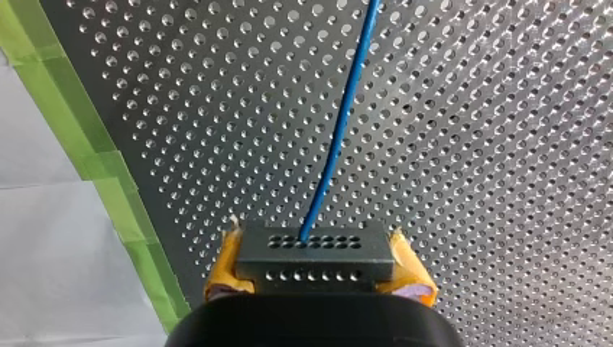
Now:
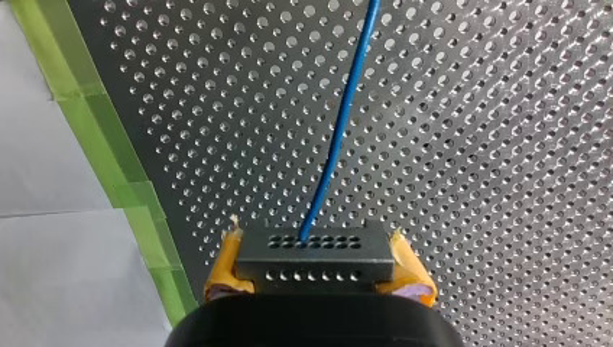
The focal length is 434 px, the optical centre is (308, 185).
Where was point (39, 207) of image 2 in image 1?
[3, 181]
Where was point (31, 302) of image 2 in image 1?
[3, 281]
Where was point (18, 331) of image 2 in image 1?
out of view
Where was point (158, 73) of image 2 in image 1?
[120, 32]
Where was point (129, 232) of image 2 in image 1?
[100, 205]
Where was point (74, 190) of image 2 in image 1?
[39, 162]
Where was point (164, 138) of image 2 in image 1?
[130, 104]
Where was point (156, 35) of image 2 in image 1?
out of view
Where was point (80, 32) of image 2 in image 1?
out of view
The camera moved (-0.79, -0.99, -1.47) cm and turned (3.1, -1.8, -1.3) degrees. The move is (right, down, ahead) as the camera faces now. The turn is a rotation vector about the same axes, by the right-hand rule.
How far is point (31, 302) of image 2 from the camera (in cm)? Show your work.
Same point in image 1: (3, 281)
Lens distortion: small
Corrected for the turn = (3, 281) rotated by (-3.1, 1.8, 1.3) degrees = (17, 297)
Disparity in x = 17 - 31 = -14 px
Pixels from centre = 17 - 308 = -291 px
Depth = (focal length * move right - pixels from centre * move ahead) / disparity = (434 * (-0.79) - (-291) * (-1.47)) / (-14) = (-342.86 - 427.77) / (-14) = -770.63 / (-14) = 55.0 cm
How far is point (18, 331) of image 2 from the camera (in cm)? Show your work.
Same point in image 1: out of view, so can't triangulate
Depth by eye ≈ 58.0 cm
